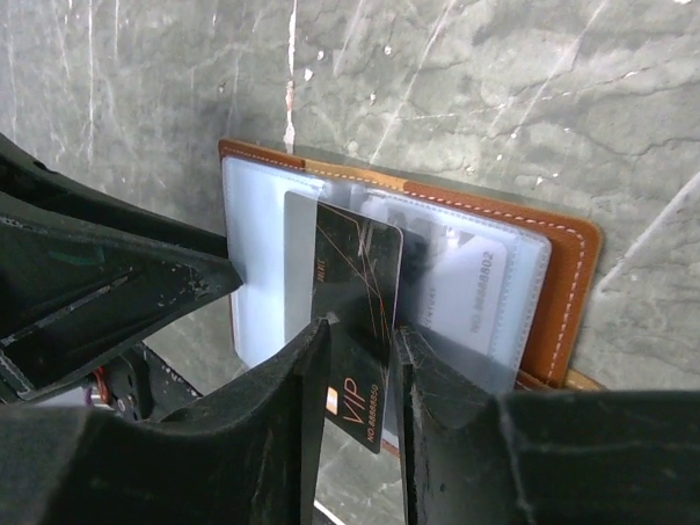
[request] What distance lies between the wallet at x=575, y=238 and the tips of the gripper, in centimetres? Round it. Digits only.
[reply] 7
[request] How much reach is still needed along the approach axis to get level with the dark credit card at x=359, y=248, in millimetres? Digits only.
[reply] 16
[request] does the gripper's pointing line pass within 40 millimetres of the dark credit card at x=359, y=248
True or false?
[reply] true
